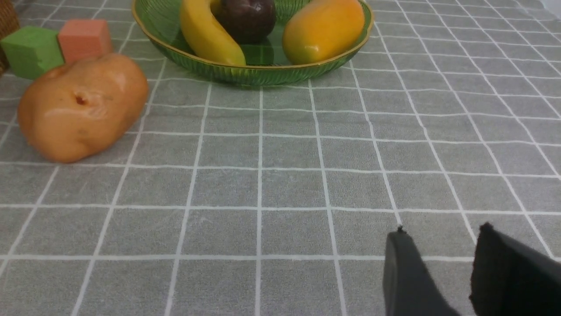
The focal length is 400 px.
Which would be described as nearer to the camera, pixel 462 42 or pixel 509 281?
pixel 509 281

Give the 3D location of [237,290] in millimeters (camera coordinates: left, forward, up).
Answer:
(25, 231, -75)

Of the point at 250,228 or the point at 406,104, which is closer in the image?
the point at 250,228

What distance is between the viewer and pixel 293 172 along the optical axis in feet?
0.998

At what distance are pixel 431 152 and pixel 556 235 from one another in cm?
10.5

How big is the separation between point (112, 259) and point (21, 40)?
238mm

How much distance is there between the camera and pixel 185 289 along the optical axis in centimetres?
23.0

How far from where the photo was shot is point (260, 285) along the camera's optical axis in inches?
9.26

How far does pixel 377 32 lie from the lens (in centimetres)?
48.5

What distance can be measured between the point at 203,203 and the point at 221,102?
11.8cm

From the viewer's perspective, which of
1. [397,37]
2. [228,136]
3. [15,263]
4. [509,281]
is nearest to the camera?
[509,281]

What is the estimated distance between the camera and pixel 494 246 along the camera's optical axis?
0.350 ft

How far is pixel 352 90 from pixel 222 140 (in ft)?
0.476

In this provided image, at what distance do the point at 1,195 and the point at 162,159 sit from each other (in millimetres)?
107

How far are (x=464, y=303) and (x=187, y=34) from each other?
334 millimetres

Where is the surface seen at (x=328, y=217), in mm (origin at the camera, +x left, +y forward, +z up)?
(-33, 275, -38)

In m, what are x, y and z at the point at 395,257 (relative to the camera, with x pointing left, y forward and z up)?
(-0.029, 0.100, -0.024)

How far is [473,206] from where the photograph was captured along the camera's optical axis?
29.3 cm

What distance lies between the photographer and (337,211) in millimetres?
279

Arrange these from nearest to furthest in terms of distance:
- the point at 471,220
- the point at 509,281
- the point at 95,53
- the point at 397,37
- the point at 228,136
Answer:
the point at 509,281
the point at 471,220
the point at 228,136
the point at 95,53
the point at 397,37

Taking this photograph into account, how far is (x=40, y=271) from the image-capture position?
23.1 cm

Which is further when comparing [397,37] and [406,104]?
[397,37]

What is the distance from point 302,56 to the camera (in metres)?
0.385
